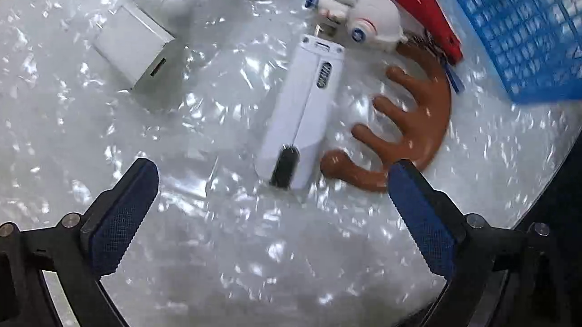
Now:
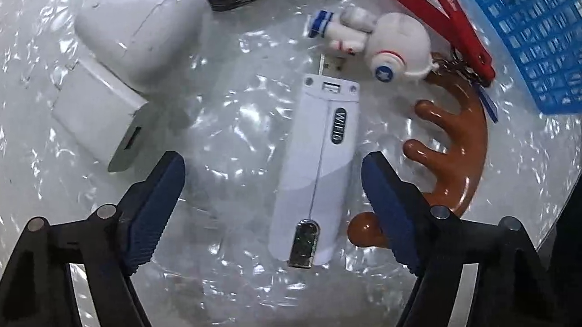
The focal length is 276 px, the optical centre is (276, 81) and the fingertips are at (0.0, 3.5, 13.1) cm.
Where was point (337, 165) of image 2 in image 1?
[320, 105]
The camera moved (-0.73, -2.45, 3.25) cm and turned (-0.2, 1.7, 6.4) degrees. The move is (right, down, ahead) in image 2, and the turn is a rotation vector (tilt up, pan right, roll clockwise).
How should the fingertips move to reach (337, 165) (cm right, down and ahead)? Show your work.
Match in image 1: (320, 105)
Lens distortion: small
With the camera's turn undone = (320, 105) rotated by (0.2, -1.7, -6.4) degrees = (314, 99)
Disparity in y = 99 - 165 = -66 px
Pixels from centre = 99 - 81 = 18 px
Depth = (focal length * move down - pixels from centre * move ahead) / disparity = (276 * (-2.45) - 18 * 3.25) / (-66) = (-676.2 - 58.5) / (-66) = -734.7 / (-66) = 11.1 cm
Right of the camera ≈ 2.6 cm
Down from the camera ≈ 3.5 cm
From the fingertips = (right, down, depth) - fingertips = (2.6, 3.5, 11.1) - (0.0, 3.5, 13.1) = (2.6, 0.0, -2.0) cm
If I closed now, would that point be between the fingertips? maybe
